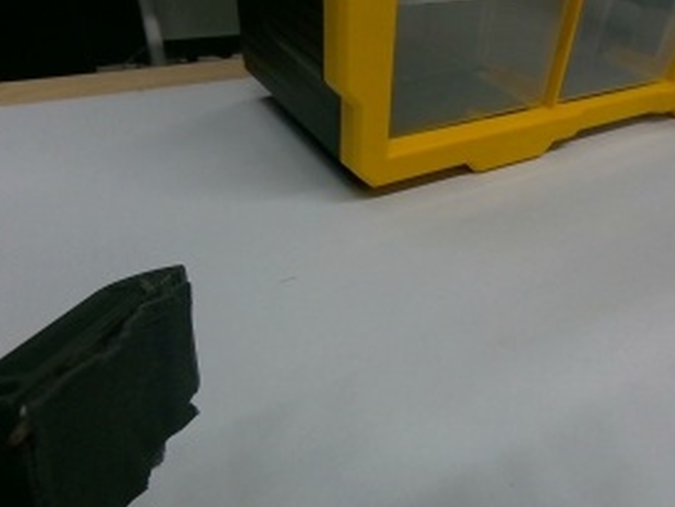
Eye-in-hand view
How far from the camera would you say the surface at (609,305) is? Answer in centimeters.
About 21.2 cm.
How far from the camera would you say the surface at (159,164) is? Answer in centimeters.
Approximately 29.9 cm.
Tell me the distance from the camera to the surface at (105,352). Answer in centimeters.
Depth: 7.1 cm.
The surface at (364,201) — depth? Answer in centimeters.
It's roughly 27.2 cm from the lens.
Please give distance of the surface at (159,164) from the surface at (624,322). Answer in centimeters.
Roughly 24.1 cm in a straight line.
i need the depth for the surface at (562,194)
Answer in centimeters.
Somewhere near 28.0 cm.
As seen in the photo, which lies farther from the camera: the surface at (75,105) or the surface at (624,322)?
That would be the surface at (75,105).
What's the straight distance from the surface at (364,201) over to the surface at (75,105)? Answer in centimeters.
Just about 20.4 cm.
